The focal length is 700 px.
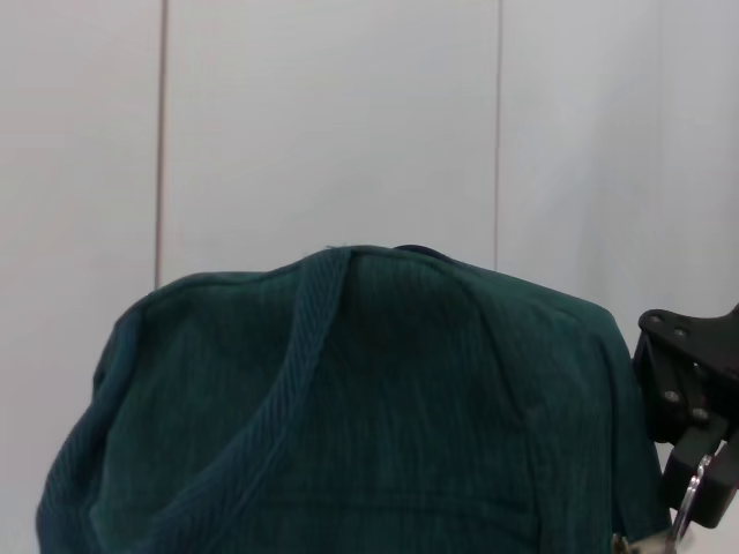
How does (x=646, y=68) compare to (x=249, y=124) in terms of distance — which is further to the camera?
(x=646, y=68)

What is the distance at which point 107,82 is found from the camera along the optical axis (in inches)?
17.59

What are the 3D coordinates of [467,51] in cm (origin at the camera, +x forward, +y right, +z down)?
(68.4, 10.2, -22.2)

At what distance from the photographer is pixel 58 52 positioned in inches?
16.81

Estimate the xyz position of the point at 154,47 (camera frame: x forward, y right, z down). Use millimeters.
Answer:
(468, -137, -154)

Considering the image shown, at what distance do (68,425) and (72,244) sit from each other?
0.361ft

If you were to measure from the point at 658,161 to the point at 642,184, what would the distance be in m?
0.055

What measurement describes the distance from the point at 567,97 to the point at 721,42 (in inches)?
17.95

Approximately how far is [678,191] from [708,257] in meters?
0.136

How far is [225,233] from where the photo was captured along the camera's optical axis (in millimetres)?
503

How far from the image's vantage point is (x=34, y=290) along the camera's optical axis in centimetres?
41.7

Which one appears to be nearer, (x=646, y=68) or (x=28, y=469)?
(x=28, y=469)

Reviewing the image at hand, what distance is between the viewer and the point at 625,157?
0.893m

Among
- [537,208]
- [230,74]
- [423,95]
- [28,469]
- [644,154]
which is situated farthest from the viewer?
[644,154]

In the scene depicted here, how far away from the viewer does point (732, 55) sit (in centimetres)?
112.1

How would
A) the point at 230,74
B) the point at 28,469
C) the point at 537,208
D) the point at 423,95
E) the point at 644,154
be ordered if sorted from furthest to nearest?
the point at 644,154, the point at 537,208, the point at 423,95, the point at 230,74, the point at 28,469

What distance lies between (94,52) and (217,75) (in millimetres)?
87

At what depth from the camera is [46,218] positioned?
1.385 feet

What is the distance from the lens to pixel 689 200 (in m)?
1.019

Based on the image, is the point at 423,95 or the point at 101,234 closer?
the point at 101,234

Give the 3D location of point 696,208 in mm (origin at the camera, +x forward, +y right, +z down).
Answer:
(1034, 487, -105)

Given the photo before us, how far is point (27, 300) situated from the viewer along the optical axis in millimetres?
414

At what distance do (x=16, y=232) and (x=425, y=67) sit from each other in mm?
385
